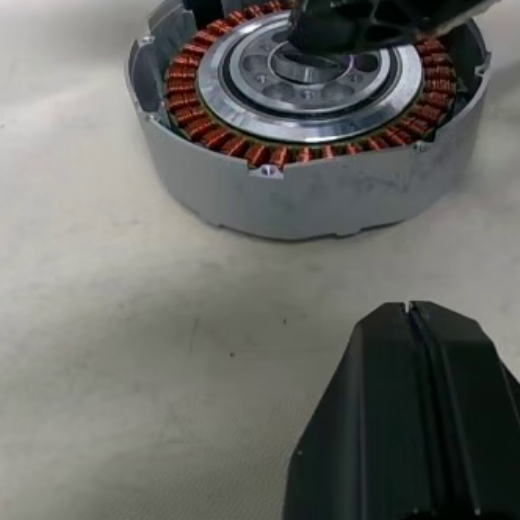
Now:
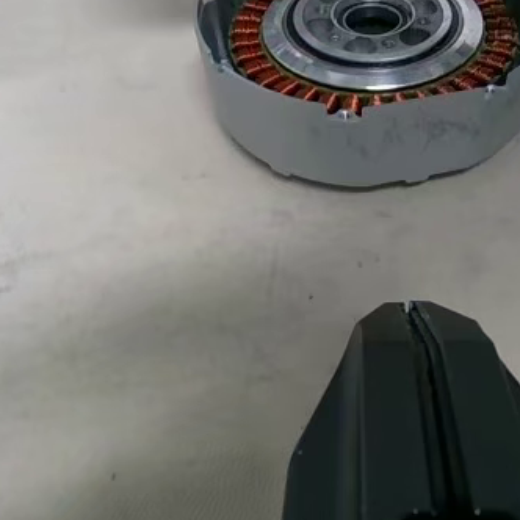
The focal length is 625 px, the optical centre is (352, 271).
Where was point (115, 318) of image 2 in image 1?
[29, 375]
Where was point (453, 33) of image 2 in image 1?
[390, 83]
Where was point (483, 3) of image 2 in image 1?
[424, 52]
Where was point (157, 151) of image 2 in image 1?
[90, 195]
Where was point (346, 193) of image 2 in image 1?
[278, 243]
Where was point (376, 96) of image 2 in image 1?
[306, 148]
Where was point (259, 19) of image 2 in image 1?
[196, 63]
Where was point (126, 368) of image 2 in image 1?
[35, 429]
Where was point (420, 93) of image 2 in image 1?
[350, 146]
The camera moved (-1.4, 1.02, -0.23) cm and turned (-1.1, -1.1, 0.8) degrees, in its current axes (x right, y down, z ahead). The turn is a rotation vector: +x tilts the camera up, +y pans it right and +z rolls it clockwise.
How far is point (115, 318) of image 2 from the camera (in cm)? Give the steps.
Match in image 1: (29, 375)
Lens distortion: small
With the camera's turn undone = (29, 375) rotated by (1.1, 1.1, -0.8) degrees = (46, 366)
Parallax in x = 46 − 115 = -69 px
Pixels from centre = 46 − 352 = -306 px
Depth = (focal length × move right − pixels from centre × move ahead) ÷ parallax = (625 × (-1.4) − (-306) × (-0.23)) ÷ (-69) = (-875 − 70.38) ÷ (-69) = -945.38 ÷ (-69) = 13.7 cm
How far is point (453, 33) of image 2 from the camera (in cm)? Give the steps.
Match in image 1: (390, 83)
Lens distortion: small
With the camera's turn undone = (390, 83) rotated by (1.1, 1.1, -0.8) degrees = (400, 69)
Parallax in x = 400 − 453 = -53 px
Pixels from centre = 400 − 352 = 48 px
Depth = (focal length × move right − pixels from centre × move ahead) ÷ parallax = (625 × (-1.4) − 48 × (-0.23)) ÷ (-53) = (-875 − (-11.04)) ÷ (-53) = -863.96 ÷ (-53) = 16.3 cm
